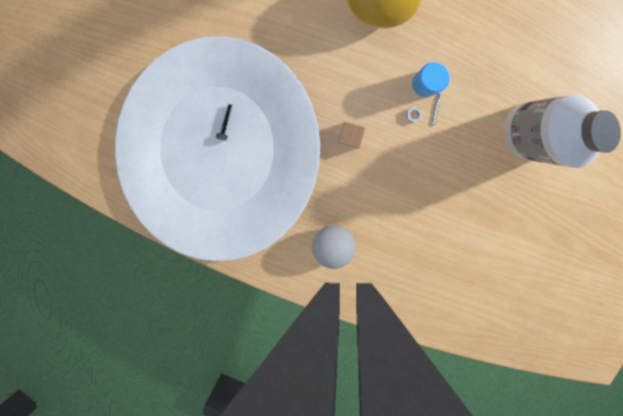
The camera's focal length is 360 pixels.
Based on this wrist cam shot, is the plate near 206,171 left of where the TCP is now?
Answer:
Yes.
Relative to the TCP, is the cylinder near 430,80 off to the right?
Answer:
Yes.
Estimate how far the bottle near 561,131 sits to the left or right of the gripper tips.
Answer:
I'd say 15.8 centimetres right.
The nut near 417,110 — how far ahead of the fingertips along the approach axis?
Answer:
19.7 centimetres or so.
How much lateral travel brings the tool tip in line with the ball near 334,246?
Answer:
Close to 1.2 centimetres left.
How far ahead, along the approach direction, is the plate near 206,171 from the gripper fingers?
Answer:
About 19.9 centimetres.
